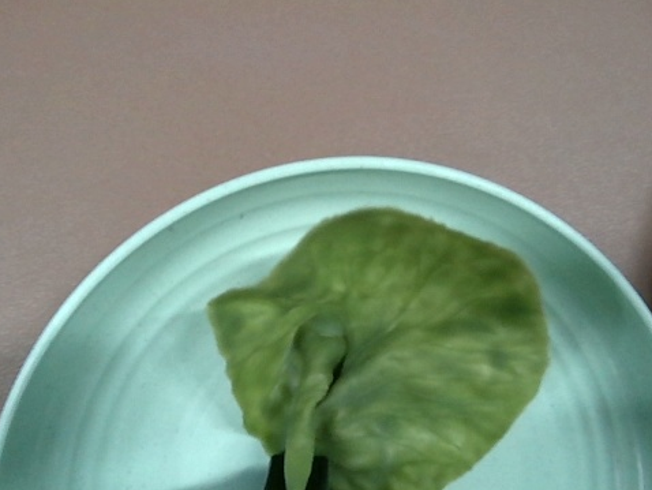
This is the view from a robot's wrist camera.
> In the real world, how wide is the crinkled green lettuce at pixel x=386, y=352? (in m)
0.095 m, roughly.
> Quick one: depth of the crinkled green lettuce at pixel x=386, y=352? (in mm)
Somewhere near 156 mm.
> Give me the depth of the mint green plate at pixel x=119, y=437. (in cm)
15.0 cm from the camera.
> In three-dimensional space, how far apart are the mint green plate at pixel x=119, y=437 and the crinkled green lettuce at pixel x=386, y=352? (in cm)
I get 8.0 cm.
